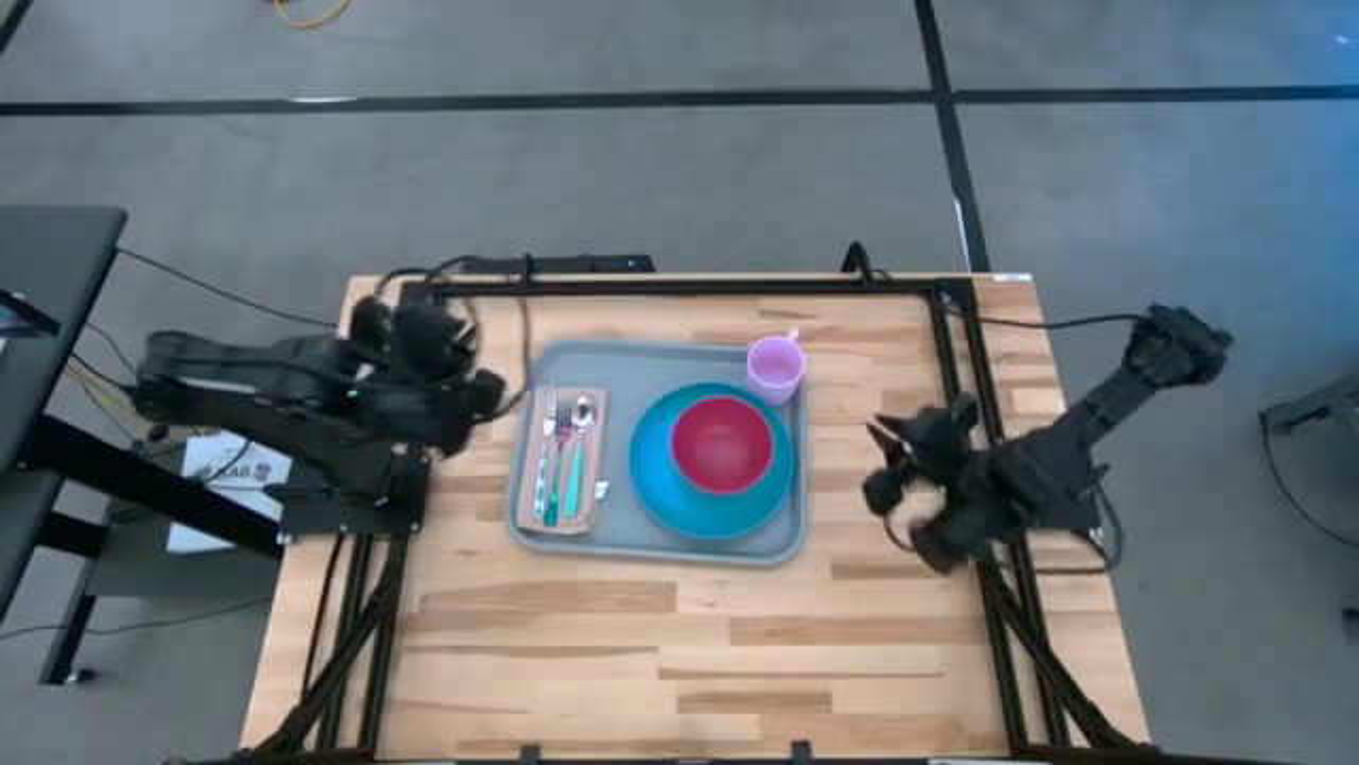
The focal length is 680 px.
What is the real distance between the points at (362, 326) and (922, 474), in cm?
65.4
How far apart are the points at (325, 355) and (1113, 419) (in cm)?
74.9
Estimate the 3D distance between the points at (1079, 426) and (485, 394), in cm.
61.3
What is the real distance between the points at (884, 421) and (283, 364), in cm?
68.2
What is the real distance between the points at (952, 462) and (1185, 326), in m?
0.284
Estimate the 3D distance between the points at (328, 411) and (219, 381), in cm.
12.2
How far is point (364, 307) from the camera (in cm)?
71.3
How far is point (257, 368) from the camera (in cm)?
60.1
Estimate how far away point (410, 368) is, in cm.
68.5
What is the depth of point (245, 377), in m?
0.600
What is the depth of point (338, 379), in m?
0.581
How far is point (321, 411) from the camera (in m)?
0.590
